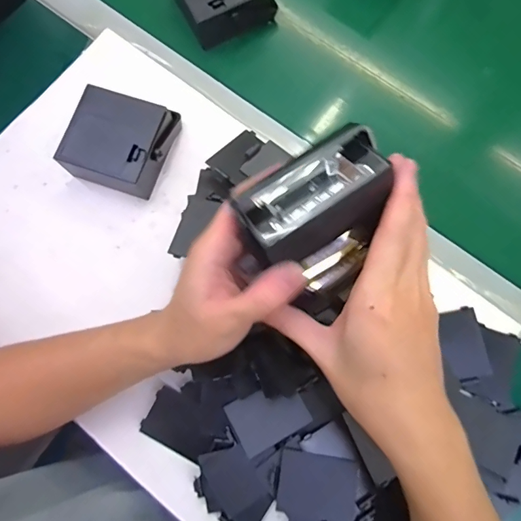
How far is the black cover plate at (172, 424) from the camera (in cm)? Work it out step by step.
Endpoints: (151, 407), (212, 443)
Actual span ≈ 6.1 cm
Span in the image = √((212 − 151)² + (443 − 407)²) = 71 px
Focal length ≈ 430 px
Depth = focal length × actual span ÷ span in the image = 430 × 6.1 ÷ 71 = 36.9 cm
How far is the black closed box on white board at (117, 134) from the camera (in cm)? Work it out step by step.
Endpoints: (70, 120), (164, 163)
Actual span ≈ 9.9 cm
Span in the image = √((164 − 70)² + (163 − 120)²) = 103 px
Depth = focal length × actual span ÷ span in the image = 430 × 9.9 ÷ 103 = 41.3 cm
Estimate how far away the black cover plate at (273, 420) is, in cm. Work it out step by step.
Endpoints: (234, 434), (301, 397)
Actual span ≈ 6.3 cm
Span in the image = √((301 − 234)² + (434 − 397)²) = 77 px
Depth = focal length × actual span ÷ span in the image = 430 × 6.3 ÷ 77 = 35.2 cm
